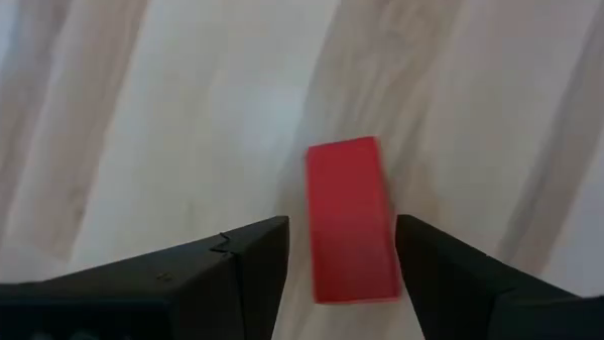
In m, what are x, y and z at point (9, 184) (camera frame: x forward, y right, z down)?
(0.181, -0.159, 0.008)

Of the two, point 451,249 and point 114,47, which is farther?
point 114,47

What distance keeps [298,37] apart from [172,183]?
8.9 cm

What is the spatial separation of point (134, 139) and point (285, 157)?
0.255 feet

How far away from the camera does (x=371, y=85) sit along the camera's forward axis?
135mm

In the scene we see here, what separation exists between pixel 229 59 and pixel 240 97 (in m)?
0.019

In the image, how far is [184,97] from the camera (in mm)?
156

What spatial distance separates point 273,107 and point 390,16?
6.1 centimetres

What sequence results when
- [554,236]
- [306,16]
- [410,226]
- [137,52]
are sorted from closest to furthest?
[410,226] → [554,236] → [306,16] → [137,52]

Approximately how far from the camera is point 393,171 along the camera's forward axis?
13.3cm

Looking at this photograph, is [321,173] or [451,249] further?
[321,173]

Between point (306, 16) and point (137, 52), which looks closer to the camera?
point (306, 16)

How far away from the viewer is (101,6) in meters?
0.167

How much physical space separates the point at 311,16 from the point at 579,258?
0.466 feet

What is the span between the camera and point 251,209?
0.147 metres

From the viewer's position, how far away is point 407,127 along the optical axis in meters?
0.131

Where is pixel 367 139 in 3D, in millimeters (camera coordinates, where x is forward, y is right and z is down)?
(130, 26, -12)

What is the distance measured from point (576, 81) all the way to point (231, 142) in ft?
0.456

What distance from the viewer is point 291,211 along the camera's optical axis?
0.143m

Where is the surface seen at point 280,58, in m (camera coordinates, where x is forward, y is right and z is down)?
(0.144, -0.009, -0.049)

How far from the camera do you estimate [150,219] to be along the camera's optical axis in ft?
0.525

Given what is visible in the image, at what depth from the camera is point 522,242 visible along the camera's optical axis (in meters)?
0.121

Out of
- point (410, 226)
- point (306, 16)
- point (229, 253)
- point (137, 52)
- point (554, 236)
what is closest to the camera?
point (229, 253)
